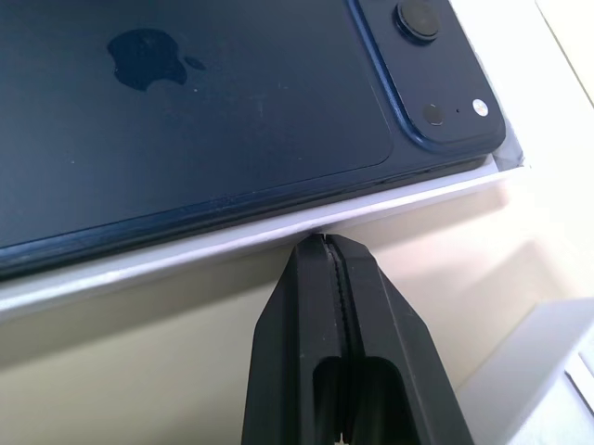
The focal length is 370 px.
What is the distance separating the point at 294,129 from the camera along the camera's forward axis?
91 millimetres

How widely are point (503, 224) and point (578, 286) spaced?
0.137 feet

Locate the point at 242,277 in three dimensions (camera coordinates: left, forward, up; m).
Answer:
(0.013, 0.093, -0.014)

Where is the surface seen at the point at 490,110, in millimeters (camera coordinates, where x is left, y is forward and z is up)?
(-66, 121, 37)

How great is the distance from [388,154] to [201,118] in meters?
0.049

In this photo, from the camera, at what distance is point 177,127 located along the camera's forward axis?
8.2 cm

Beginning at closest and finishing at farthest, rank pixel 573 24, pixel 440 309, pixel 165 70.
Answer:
pixel 165 70 → pixel 440 309 → pixel 573 24

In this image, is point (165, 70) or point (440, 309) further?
point (440, 309)

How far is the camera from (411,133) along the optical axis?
0.105 m

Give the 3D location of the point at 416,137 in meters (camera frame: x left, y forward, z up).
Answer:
(-0.036, 0.106, 0.025)

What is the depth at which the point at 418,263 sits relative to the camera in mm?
118

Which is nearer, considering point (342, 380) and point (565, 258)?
point (342, 380)

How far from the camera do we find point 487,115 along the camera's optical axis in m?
0.122

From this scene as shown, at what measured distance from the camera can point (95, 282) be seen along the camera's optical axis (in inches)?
2.83

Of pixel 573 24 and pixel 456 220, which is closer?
pixel 456 220

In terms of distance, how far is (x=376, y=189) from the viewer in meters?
0.099

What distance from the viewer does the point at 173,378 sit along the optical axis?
0.085 meters

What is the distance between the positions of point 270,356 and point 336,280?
0.021m

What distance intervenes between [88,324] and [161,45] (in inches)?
2.66

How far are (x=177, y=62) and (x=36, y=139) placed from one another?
35 mm

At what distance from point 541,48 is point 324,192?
0.608ft

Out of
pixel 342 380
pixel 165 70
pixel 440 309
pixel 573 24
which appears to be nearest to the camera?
pixel 342 380

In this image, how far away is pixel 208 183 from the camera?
8.0cm
